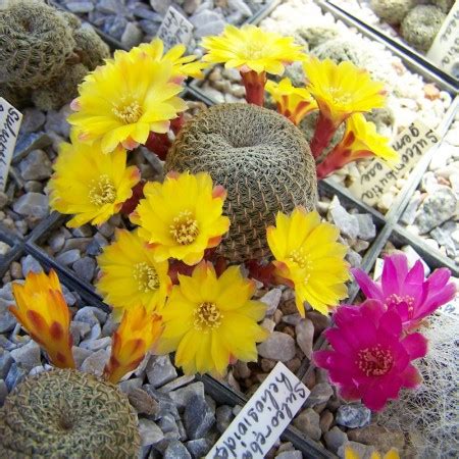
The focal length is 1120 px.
> Hey, how wide's the magenta flower at (370, 354)?
1) 3.5 cm 2) 5.8 cm
1)
> In the real world, how wide is the small stone at (198, 417)?
1.0 cm
> Report the longest visible dimension of the orange flower at (45, 315).
1) 1.3 cm 2) 0.9 cm 3) 3.1 cm 4) 2.0 cm
3)
